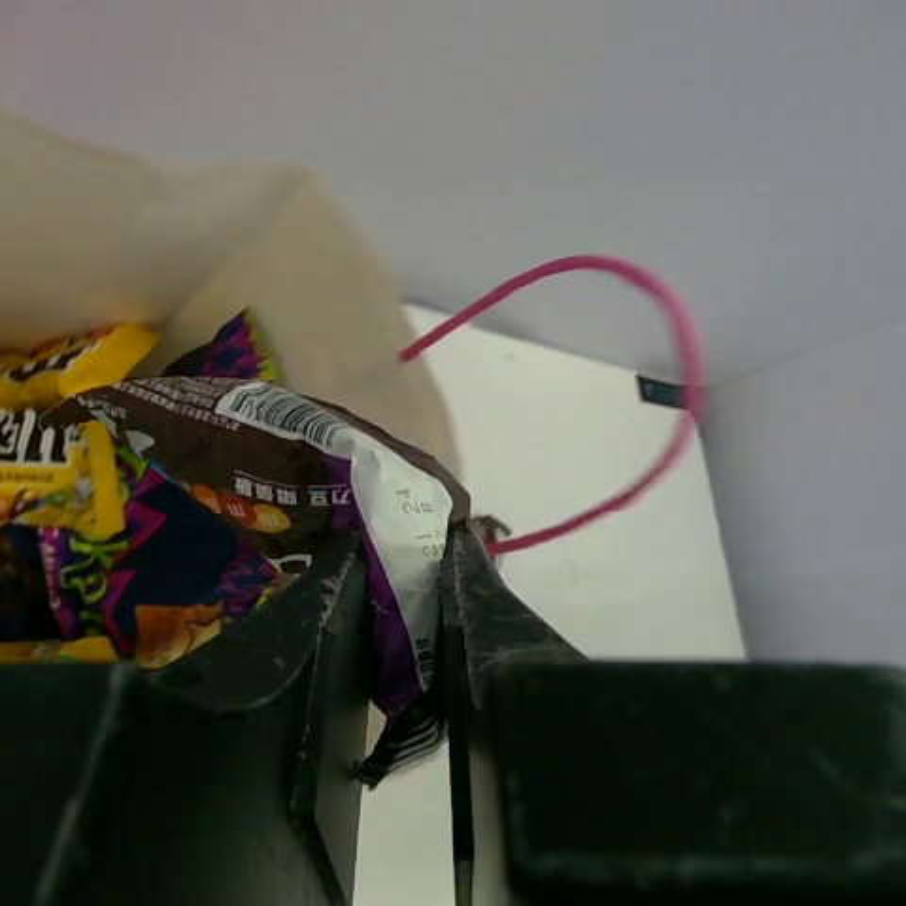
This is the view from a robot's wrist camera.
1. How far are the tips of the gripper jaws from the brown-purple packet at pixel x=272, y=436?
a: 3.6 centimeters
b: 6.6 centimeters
a: 3.6 centimeters
